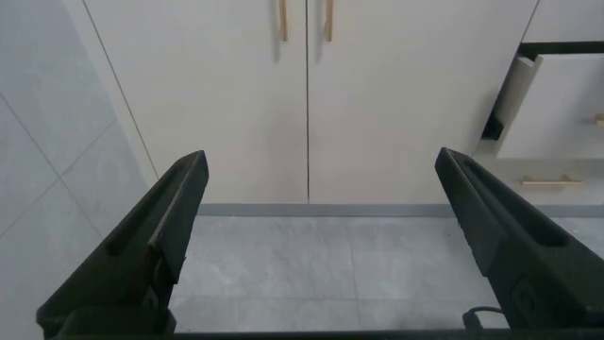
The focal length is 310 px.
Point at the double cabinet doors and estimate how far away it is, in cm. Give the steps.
Location: (226, 104)
Edge pixels: (128, 102), (492, 102)
Size in the image = 492 - 128 = 364 px
Physical size ≈ 82.0 cm
Distance = focal length · physical size / size in the image = 310 · 82.0 / 364 = 69.8 cm
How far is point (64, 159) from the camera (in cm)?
57.6
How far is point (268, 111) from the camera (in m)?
0.72
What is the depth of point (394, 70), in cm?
64.4
